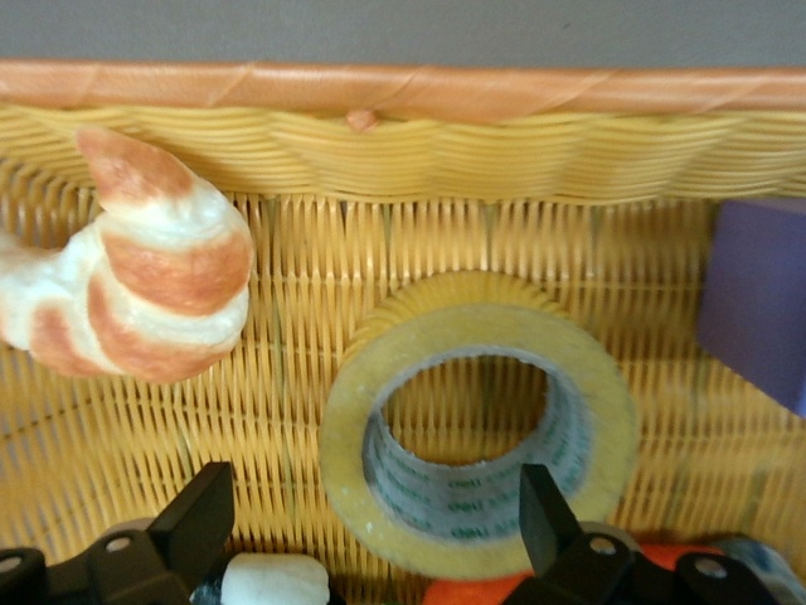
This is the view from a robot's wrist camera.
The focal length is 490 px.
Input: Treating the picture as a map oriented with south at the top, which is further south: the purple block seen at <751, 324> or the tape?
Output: the purple block
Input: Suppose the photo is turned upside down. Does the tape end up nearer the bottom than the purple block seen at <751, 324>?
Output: no
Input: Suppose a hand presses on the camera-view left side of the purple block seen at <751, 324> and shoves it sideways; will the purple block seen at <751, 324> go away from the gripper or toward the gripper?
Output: away from the gripper
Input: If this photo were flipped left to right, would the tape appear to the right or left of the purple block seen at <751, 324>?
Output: right
